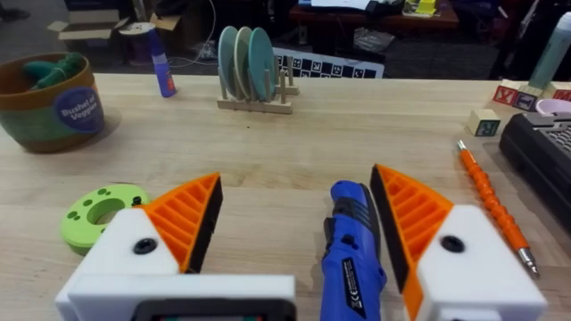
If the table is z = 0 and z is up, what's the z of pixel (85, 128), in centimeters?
2.3cm
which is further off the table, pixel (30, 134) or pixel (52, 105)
pixel (52, 105)
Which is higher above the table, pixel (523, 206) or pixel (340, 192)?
pixel (340, 192)
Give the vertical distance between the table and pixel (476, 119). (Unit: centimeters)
2.2cm
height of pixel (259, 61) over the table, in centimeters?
8.2cm
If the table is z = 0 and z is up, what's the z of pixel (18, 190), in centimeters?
0.0cm
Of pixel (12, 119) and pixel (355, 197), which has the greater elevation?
pixel (12, 119)
